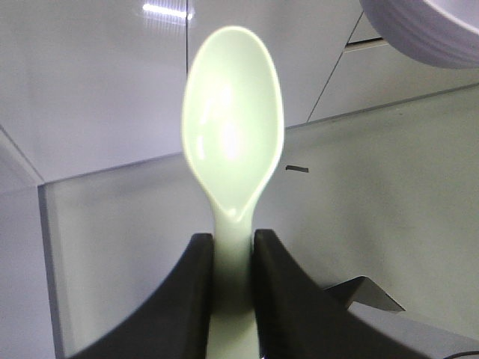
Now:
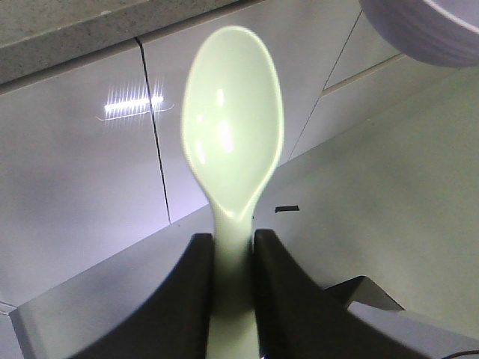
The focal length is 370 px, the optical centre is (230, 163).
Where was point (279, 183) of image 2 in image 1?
[295, 145]
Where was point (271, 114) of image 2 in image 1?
moved
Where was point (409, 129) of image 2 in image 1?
[436, 126]
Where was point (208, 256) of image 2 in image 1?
on the gripper
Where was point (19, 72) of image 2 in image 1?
out of view
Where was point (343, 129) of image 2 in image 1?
[368, 107]
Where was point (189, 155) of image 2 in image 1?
moved
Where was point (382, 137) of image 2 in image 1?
[407, 126]
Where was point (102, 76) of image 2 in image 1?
out of view
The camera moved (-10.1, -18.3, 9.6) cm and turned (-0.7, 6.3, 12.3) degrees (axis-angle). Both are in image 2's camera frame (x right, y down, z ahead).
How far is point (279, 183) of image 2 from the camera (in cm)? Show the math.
In image 1: (295, 145)
Lens distortion: small
Without the rotation = (295, 145) rotated by (0.7, -6.3, -12.3) degrees = (248, 132)
Parallax in y = 132 − 183 = -51 px
Pixels from centre = 132 − 163 = -31 px
Depth = (focal length × move down − pixels from centre × move ahead) / parallax = (370 × (-18.3) − (-31) × 9.6) / (-51) = (-6771 − (-297.6)) / (-51) = -6473.4 / (-51) = 126.9 cm
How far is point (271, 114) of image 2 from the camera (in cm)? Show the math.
In image 1: it moved, so can't triangulate
Depth by eye ≈ 12.0 cm
